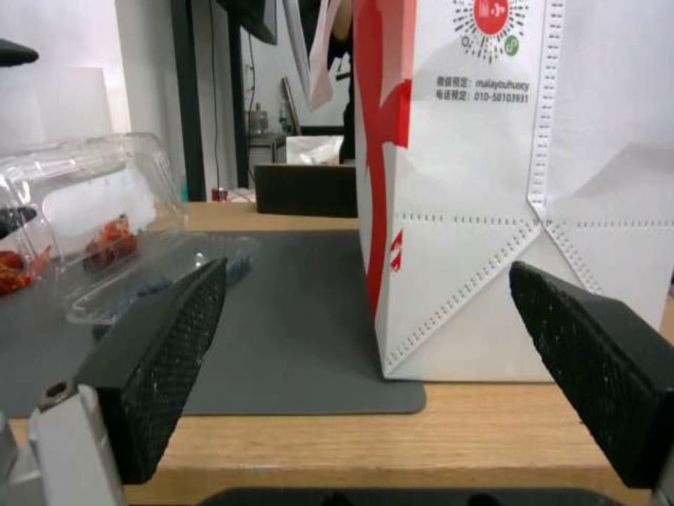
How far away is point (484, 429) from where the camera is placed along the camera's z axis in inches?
7.66

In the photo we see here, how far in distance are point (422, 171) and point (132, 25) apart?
2.930 feet

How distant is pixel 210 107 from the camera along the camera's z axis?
44.63 inches

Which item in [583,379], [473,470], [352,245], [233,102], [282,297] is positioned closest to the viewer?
[583,379]

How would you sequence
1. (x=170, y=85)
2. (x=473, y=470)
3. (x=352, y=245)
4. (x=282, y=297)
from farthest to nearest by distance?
1. (x=170, y=85)
2. (x=352, y=245)
3. (x=282, y=297)
4. (x=473, y=470)

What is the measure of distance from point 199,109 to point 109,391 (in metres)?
1.098

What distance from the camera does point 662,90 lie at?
182mm

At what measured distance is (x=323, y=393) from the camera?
0.232 m

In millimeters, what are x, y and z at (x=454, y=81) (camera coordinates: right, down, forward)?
(65, -74, 188)

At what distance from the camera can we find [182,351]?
88 millimetres

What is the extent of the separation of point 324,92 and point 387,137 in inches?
4.54

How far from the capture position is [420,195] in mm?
202

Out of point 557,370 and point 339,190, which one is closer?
point 557,370

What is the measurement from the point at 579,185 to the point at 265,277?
0.329 metres

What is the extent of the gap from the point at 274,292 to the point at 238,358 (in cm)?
11.4

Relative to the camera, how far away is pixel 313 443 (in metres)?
0.190

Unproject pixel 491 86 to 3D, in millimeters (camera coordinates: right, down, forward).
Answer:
(86, -72, 188)

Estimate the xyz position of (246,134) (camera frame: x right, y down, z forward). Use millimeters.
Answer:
(-397, -405, 1475)

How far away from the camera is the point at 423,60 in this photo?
0.612ft

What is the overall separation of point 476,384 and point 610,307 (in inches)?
5.92

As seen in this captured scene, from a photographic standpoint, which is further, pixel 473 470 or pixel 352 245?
pixel 352 245

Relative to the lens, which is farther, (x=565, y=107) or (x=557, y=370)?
(x=565, y=107)

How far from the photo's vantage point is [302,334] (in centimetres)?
30.8
